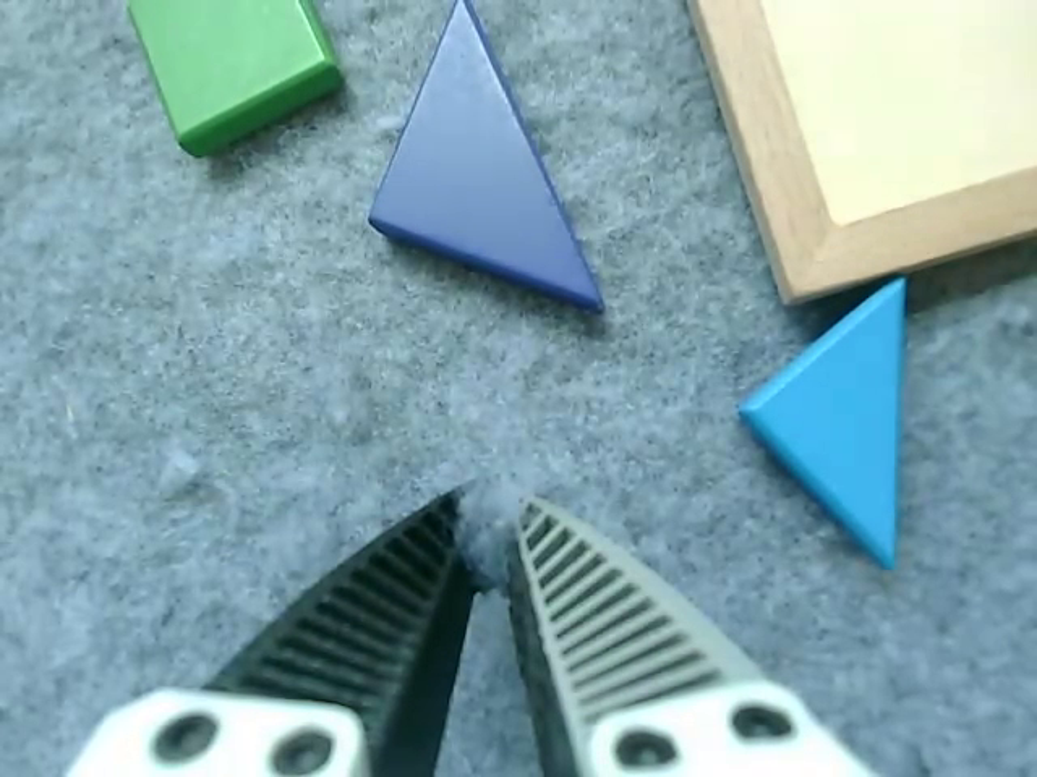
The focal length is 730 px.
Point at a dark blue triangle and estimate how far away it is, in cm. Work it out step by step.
Pixel: (477, 178)
Edges: (372, 225), (536, 152)
Span in the image = √((536 - 372)² + (225 - 152)²) = 180 px
Actual span ≈ 3.2 cm
Depth = focal length · actual span / span in the image = 730 · 3.2 / 180 = 13.0 cm
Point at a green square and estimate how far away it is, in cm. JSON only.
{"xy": [230, 63], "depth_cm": 14.2}
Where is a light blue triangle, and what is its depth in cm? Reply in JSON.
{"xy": [841, 421], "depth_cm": 11.7}
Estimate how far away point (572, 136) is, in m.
0.14
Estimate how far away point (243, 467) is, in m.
0.14
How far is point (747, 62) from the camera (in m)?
0.13
